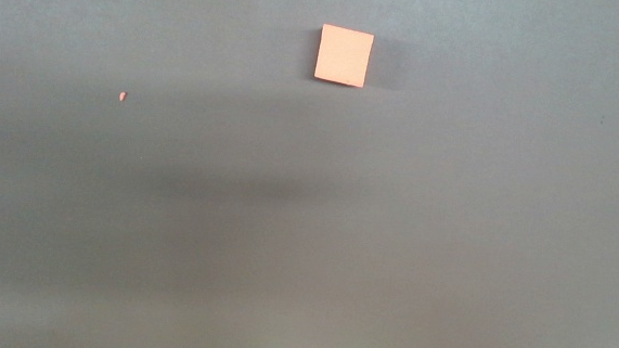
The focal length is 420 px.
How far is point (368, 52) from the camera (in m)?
0.51
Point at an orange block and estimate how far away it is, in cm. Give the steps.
Pixel: (345, 48)
Edges: (337, 81), (348, 29)
Span in the image = √((348 - 337)² + (81 - 29)²) = 53 px
Actual span ≈ 6.2 cm
Distance = focal length × actual span / span in the image = 420 × 6.2 / 53 = 49.1 cm
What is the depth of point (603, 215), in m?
0.62
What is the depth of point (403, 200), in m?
0.62
